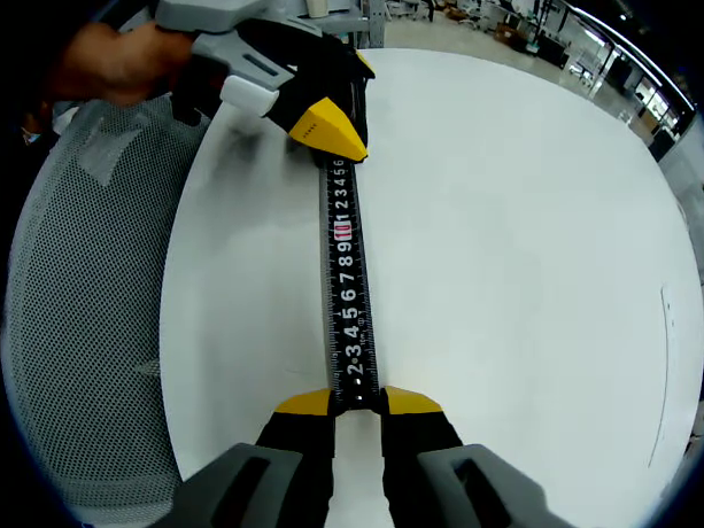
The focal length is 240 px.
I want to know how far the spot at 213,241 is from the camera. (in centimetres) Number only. 16.8
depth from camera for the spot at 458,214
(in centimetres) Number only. 16.1
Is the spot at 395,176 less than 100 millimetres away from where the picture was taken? No.
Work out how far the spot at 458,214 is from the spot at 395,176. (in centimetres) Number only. 5.6
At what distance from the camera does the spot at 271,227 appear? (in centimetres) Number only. 16.7
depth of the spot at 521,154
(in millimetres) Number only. 182
